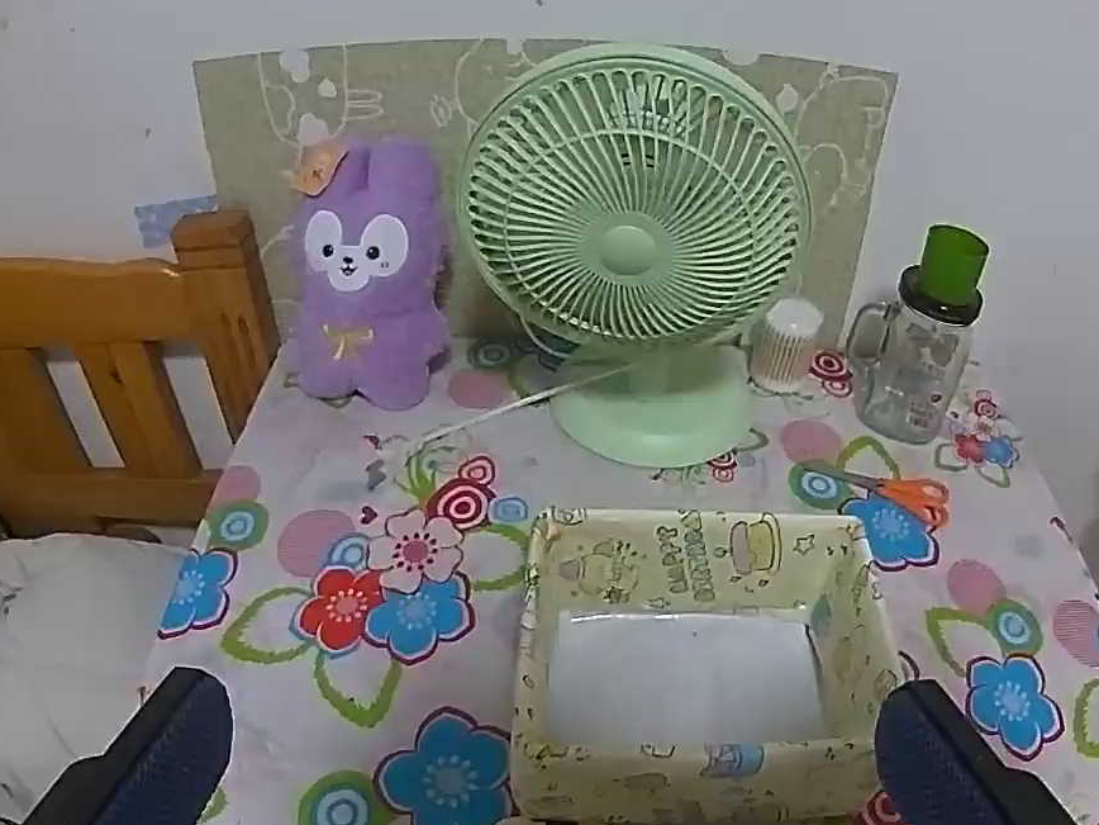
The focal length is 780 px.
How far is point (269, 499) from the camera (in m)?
0.587
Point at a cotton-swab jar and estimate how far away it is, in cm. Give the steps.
Location: (789, 346)
Edges: (766, 391), (797, 297)
Span in pixels = √((797 - 766)² + (391 - 297)²) = 99 px
Real span ≈ 9.0 cm
Depth = focal length × real span / span in pixels = 780 × 9.0 / 99 = 70.9 cm
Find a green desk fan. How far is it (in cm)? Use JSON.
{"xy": [631, 251], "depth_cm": 44.5}
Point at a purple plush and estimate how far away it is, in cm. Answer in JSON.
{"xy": [371, 276], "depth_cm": 60.4}
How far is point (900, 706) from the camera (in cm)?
10.1
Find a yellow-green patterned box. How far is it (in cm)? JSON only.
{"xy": [700, 663], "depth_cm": 47.4}
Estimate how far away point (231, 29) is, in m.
0.543
